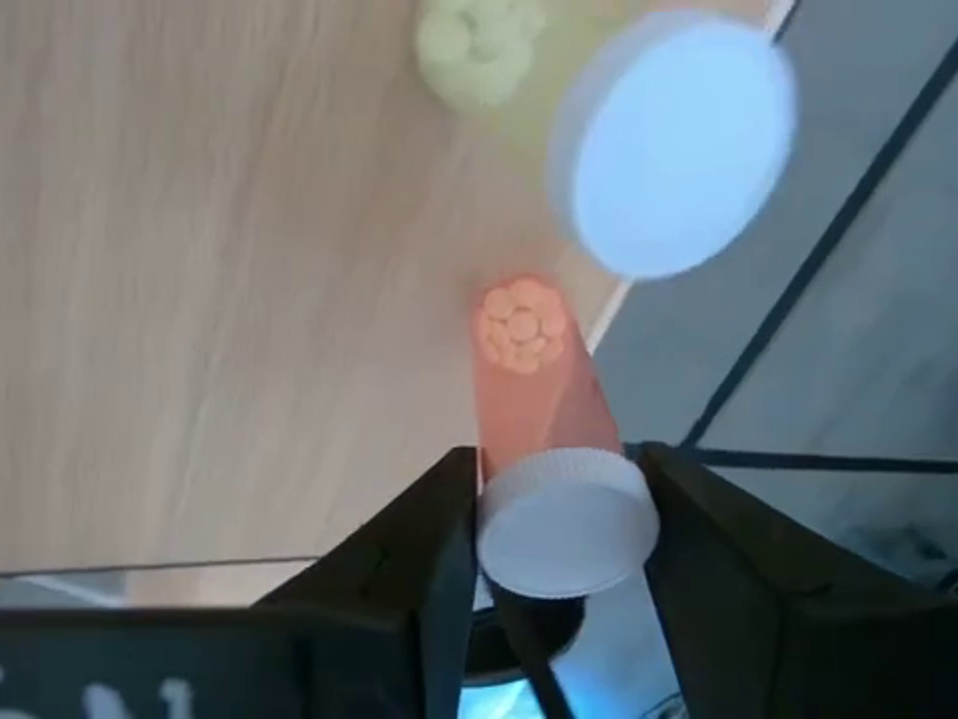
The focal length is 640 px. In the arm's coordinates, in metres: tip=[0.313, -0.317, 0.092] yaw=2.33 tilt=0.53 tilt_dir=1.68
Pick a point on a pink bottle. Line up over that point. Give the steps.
Pink bottle: pixel (537, 400)
Going straight down, the gripper lands at: (552, 472)
Offset right in the image ≈ -0.001 m
Offset up in the image ≈ 0.012 m
Image right, in the arm's axes = (cos(yaw), sin(yaw)) = (cos(2.33), sin(2.33)) = (-0.688, 0.725)
Image up, in the arm's axes = (-sin(yaw), cos(yaw)) = (-0.725, -0.688)
Move = offset right · image right + offset up · image up = -0.001 · (-0.688, 0.725) + 0.012 · (-0.725, -0.688) = (-0.008, -0.009) m
Goal = tip + move = (0.313, -0.317) + (-0.008, -0.009) = (0.305, -0.326) m
Length of the move = √((-0.008)² + (-0.009)²) = 0.012 m
Lined up before the move (within 0.02 m)? 0.012 < 0.02, so yes
